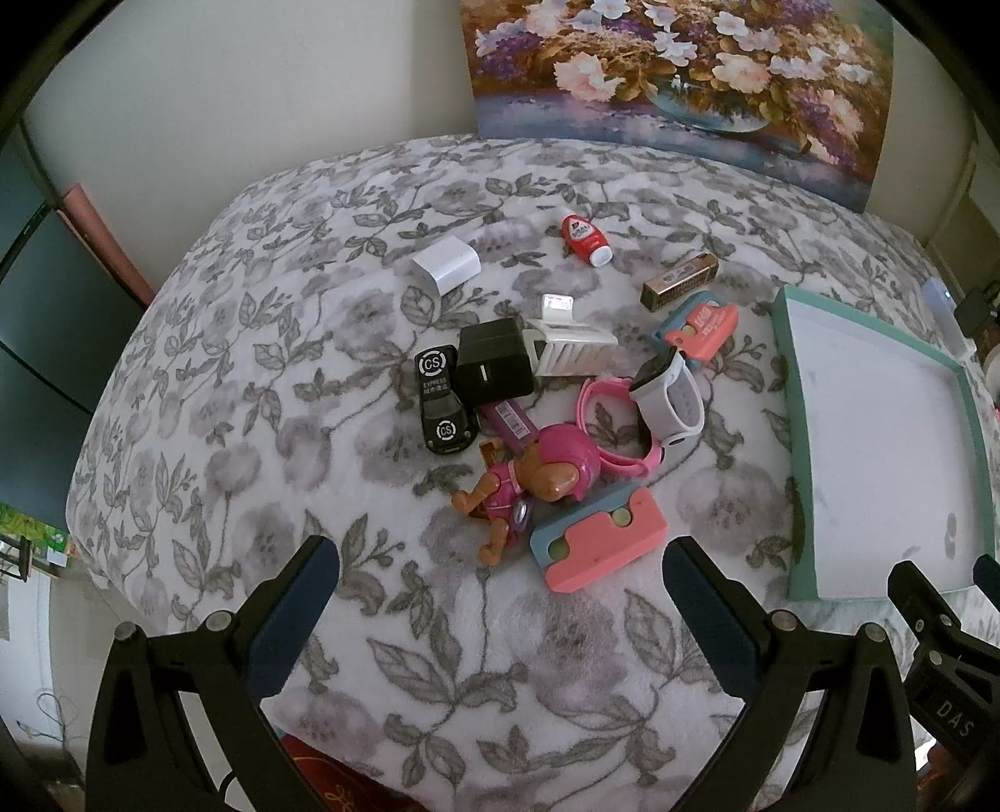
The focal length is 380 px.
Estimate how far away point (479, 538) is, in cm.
21.4
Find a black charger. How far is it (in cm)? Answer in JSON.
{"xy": [494, 369], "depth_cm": 22.0}
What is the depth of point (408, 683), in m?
0.181
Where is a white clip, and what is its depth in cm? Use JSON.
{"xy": [569, 347], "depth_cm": 21.8}
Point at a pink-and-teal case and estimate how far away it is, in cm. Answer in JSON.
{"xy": [600, 538], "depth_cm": 18.6}
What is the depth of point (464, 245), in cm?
28.5
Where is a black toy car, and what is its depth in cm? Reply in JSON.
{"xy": [441, 406], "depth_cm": 22.9}
